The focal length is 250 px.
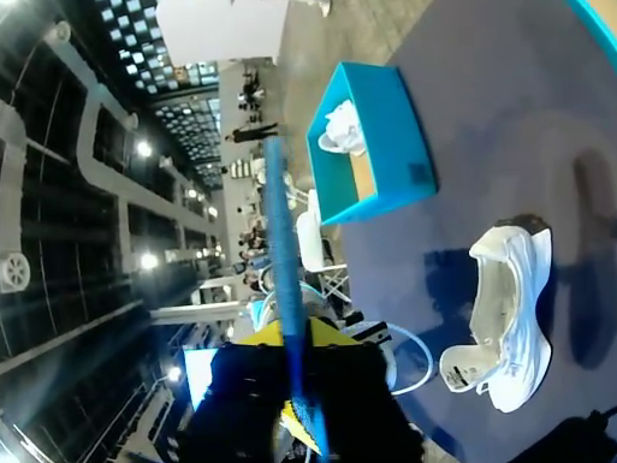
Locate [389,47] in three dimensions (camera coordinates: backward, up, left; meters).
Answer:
(-1.493, 1.401, -0.633)

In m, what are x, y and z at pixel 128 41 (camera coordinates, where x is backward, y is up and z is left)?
(-3.577, 4.567, 4.298)

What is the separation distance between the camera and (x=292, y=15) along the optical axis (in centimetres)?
349.5

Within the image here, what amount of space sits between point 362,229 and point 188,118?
7.42 m

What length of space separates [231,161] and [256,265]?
423.6 centimetres

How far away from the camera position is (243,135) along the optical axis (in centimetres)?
637.0

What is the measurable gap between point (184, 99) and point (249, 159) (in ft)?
8.91

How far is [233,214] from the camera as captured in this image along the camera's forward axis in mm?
6747

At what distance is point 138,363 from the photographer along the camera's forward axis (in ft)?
15.29

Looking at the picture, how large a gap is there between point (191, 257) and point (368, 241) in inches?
274.79

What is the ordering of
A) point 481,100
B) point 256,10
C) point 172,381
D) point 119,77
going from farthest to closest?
1. point 172,381
2. point 119,77
3. point 256,10
4. point 481,100

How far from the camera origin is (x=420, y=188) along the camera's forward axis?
435 mm

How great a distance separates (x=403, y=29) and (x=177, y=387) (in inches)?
329.15

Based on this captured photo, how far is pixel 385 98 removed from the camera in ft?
1.46

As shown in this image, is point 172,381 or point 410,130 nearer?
point 410,130

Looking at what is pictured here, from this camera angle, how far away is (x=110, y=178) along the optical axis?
4553 mm

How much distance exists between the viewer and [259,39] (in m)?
4.46

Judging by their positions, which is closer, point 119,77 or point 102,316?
point 102,316

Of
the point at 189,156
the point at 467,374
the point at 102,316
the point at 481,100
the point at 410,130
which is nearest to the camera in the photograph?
the point at 467,374

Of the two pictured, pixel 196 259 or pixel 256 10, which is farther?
pixel 196 259

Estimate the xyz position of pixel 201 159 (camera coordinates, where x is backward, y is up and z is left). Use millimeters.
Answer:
(-7071, 2213, 3278)

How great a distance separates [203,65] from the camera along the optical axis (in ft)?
17.15

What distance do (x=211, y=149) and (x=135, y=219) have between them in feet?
10.14
